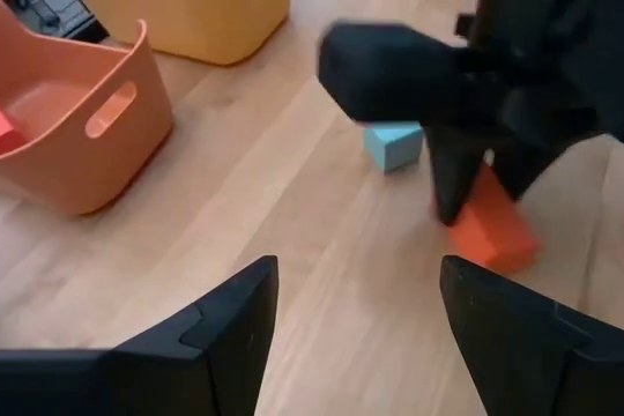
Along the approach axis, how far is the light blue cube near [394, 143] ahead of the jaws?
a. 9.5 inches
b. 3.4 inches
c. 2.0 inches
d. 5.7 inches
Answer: d
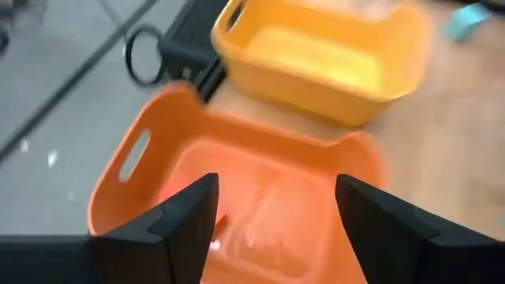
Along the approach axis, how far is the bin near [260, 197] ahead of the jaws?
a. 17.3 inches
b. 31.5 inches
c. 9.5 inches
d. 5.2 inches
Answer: d
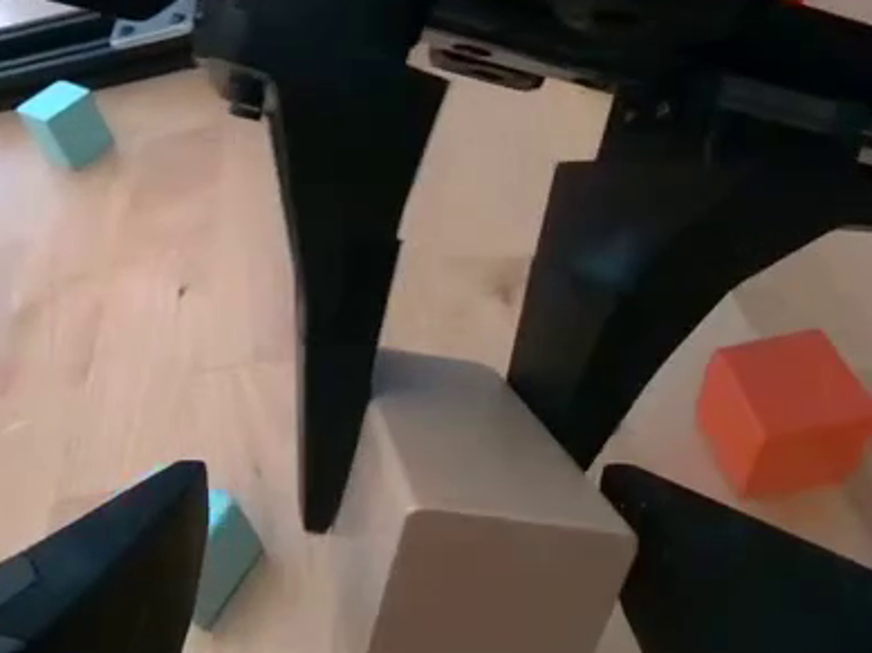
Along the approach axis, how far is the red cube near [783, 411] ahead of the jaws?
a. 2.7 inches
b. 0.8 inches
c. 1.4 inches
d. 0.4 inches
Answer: a
